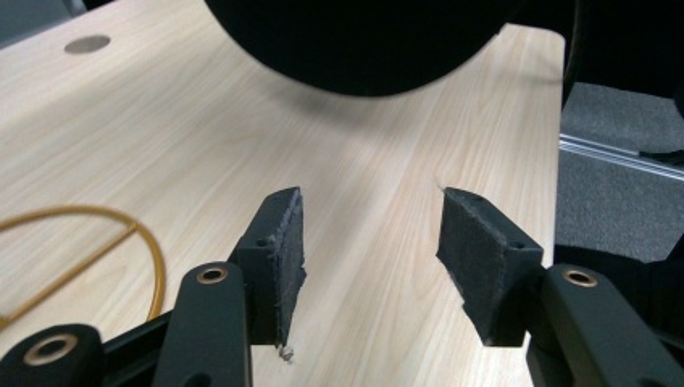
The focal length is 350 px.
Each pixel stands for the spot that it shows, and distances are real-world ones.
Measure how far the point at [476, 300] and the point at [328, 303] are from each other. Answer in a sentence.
The distance separating the point at [476, 300] and the point at [328, 303] is roughly 12.4 cm.
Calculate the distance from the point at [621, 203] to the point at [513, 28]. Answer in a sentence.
The distance separating the point at [621, 203] and the point at [513, 28] is roughly 92.0 cm.
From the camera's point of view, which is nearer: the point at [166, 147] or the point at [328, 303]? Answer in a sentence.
Measured from the camera, the closer of the point at [166, 147] and the point at [328, 303] is the point at [328, 303].
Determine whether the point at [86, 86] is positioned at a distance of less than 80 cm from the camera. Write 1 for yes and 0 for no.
1
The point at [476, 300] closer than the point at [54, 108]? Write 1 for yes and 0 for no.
1
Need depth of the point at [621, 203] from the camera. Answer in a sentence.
The range from the camera to the point at [621, 203] is 105.3 cm.
